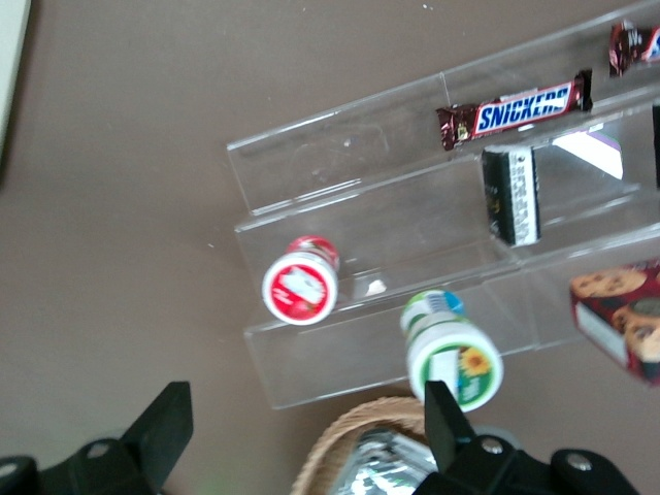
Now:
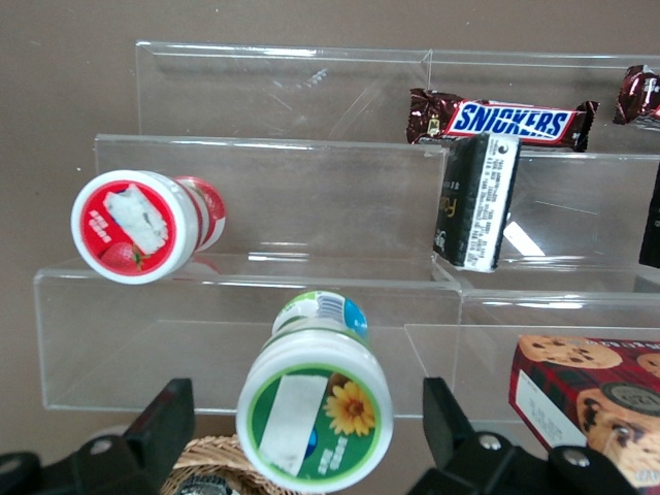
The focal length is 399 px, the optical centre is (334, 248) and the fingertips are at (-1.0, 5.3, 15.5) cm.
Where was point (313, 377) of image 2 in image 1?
[448, 352]
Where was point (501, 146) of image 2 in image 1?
[519, 157]
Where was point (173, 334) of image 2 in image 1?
[337, 344]
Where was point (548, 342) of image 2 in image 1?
[590, 281]
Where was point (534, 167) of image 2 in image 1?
[551, 146]
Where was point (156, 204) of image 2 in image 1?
[311, 273]
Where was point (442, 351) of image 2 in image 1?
[519, 303]
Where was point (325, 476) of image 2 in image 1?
[471, 400]
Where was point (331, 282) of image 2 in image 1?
[428, 282]
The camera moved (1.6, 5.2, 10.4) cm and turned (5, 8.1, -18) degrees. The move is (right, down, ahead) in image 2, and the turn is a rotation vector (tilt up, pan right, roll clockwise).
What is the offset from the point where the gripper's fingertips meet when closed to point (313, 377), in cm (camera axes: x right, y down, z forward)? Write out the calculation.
In image 1: (448, 352)
Lens distortion: small
With the camera's turn undone = (448, 352) rotated by (-5, -8.1, 18) degrees = (349, 409)
Disparity in x = 349 - 313 = 36 px
Pixels from centre = 349 - 334 = 15 px
Depth = (focal length × move right - pixels from centre × move ahead) / disparity = (399 × 1.6 - 15 × 10.4) / 36 = (638.4 - 156) / 36 = 482.4 / 36 = 13.4 cm
Right of the camera = (x - centre x) × depth / focal length = (313 - 334) × 13.4 / 399 = -0.7 cm
Down from the camera = (y - centre y) × depth / focal length = (377 - 248) × 13.4 / 399 = 4.3 cm
From the fingertips = (right, down, depth) - fingertips = (-0.7, 4.3, 13.4) - (-1.0, 5.3, 15.5) = (0.3, -1.0, -2.1) cm
Between the fingers? maybe
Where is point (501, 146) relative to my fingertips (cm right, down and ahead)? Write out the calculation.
In image 1: (519, 157)
Lens distortion: small
With the camera's turn undone = (519, 157) rotated by (-5, -8.1, 18) degrees = (466, 245)
Disparity in y = 245 - 146 = 99 px
Pixels from centre = 245 - 248 = -3 px
Depth = (focal length × move down - pixels from centre × move ahead) / disparity = (399 × 5.2 - (-3) × 10.4) / 99 = (2074.8 - (-31.2)) / 99 = 2106 / 99 = 21.3 cm
Right of the camera = (x - centre x) × depth / focal length = (501 - 334) × 21.3 / 399 = 8.9 cm
Down from the camera = (y - centre y) × depth / focal length = (146 - 248) × 21.3 / 399 = -5.4 cm
From the fingertips = (right, down, depth) - fingertips = (8.9, -5.4, 21.3) - (-1.0, 5.3, 15.5) = (9.9, -10.7, 5.8) cm
Between the fingers? no
